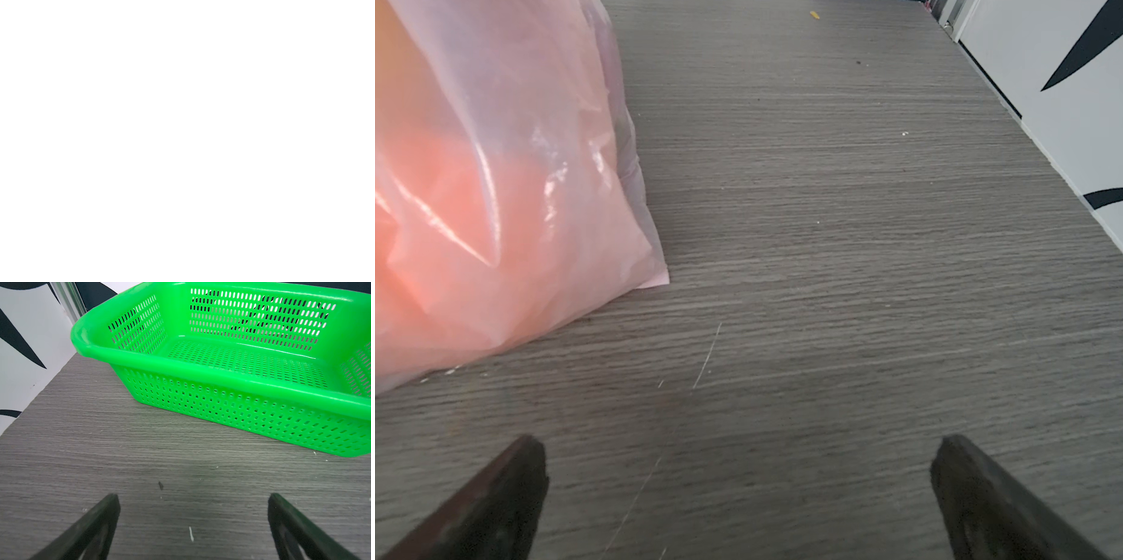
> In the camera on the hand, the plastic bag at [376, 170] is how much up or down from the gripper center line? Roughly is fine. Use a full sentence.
Seen from the wrist camera, the plastic bag at [376, 170] sits off the gripper axis vertically, at 6 centimetres up.
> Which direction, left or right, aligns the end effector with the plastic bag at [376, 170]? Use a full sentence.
With respect to the fingers, the plastic bag at [376, 170] is located on the left.
